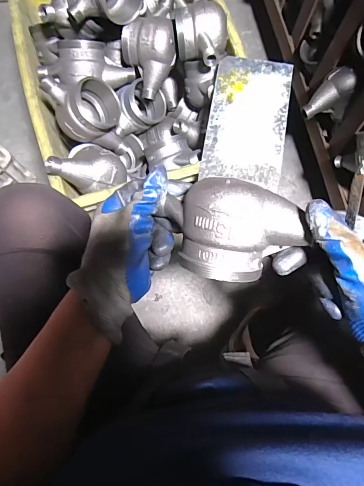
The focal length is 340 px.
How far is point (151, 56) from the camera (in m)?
0.558
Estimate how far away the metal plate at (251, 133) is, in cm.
54.2
